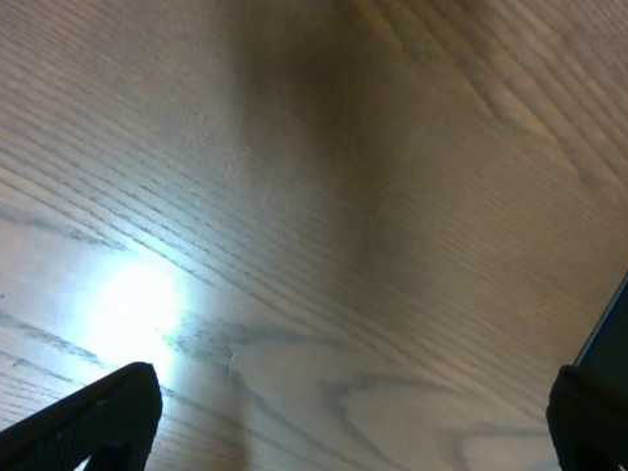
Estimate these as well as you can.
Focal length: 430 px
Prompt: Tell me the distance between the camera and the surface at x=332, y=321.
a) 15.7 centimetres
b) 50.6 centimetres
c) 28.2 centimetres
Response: c

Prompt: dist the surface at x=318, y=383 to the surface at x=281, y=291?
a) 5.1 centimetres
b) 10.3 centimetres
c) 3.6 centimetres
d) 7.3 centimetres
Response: d

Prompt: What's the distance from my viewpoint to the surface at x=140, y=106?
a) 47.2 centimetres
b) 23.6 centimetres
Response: b

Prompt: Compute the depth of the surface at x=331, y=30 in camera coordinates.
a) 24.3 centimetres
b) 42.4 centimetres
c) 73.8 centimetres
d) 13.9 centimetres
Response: a

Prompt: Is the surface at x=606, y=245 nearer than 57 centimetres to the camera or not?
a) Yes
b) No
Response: a

